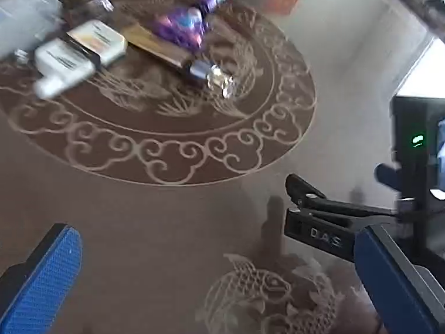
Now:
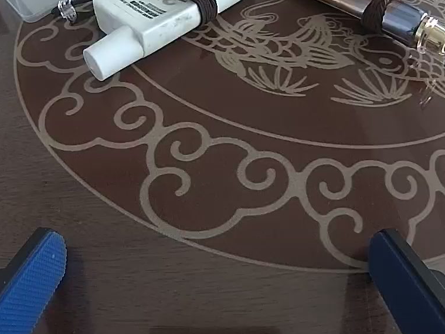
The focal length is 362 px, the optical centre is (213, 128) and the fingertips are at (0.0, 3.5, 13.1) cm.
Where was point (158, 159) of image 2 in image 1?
[73, 137]
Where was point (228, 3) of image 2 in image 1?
[108, 60]
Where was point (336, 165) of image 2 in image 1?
[156, 142]
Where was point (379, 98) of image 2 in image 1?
[182, 112]
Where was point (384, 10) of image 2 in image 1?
[190, 66]
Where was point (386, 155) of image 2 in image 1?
[182, 138]
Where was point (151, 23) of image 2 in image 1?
[68, 71]
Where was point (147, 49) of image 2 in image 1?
[67, 85]
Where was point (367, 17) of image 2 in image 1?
[182, 69]
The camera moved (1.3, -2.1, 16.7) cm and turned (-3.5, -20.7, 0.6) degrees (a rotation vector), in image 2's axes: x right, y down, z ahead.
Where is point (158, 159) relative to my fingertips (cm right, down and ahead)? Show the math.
Match in image 1: (73, 137)
Lens distortion: too large to triangulate
Depth: about 13.8 cm
Right of the camera = (x - centre x) * depth / focal length = (158 - 213) * 13.8 / 362 = -2.1 cm
Down from the camera = (y - centre y) * depth / focal length = (159 - 128) * 13.8 / 362 = 1.2 cm
Offset = (right, down, depth) - fingertips = (-2.1, 1.2, 13.8) - (0.0, 3.5, 13.1) = (-2.1, -2.3, 0.7) cm
Would the fingertips close on that exact spot? no
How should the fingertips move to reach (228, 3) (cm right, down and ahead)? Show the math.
Match in image 1: (108, 60)
Lens distortion: too large to triangulate
Depth: about 18.4 cm
Right of the camera: about 0.8 cm
Down from the camera: about -6.6 cm
Offset = (right, down, depth) - fingertips = (0.8, -6.6, 18.4) - (0.0, 3.5, 13.1) = (0.8, -10.1, 5.3) cm
Would the fingertips close on that exact spot? no
